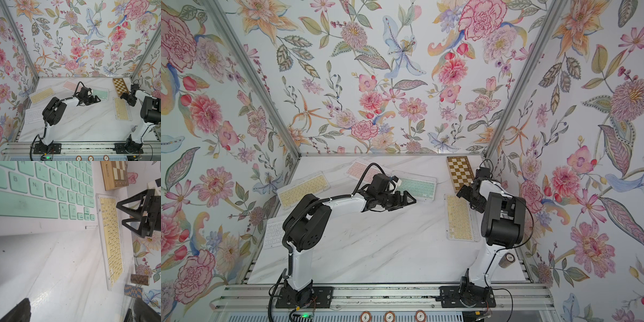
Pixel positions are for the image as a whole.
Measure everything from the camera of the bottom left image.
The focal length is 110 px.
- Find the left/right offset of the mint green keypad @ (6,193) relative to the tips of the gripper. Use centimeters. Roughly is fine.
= 6 to the left
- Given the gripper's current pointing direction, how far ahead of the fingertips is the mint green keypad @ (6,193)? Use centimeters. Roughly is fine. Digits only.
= 3
